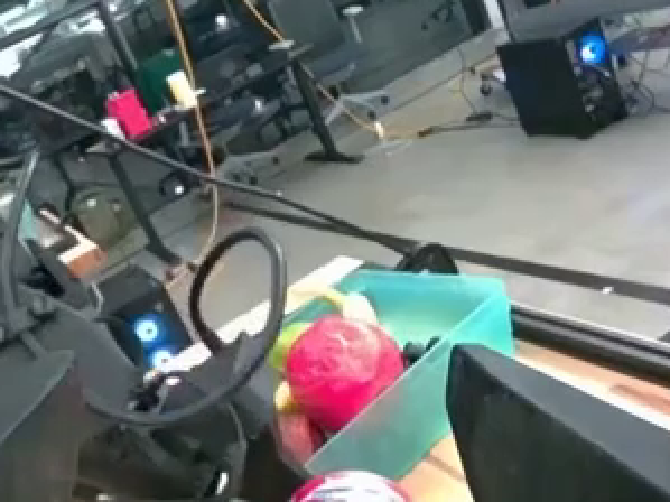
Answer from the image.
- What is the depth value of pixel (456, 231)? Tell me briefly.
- Pixel (456, 231) is at a depth of 315 cm.
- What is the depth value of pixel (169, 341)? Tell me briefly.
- Pixel (169, 341) is at a depth of 238 cm.
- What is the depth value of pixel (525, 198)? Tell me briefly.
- Pixel (525, 198) is at a depth of 319 cm.
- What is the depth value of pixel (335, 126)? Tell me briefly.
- Pixel (335, 126) is at a depth of 521 cm.
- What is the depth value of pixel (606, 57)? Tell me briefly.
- Pixel (606, 57) is at a depth of 351 cm.
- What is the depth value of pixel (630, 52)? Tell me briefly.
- Pixel (630, 52) is at a depth of 355 cm.
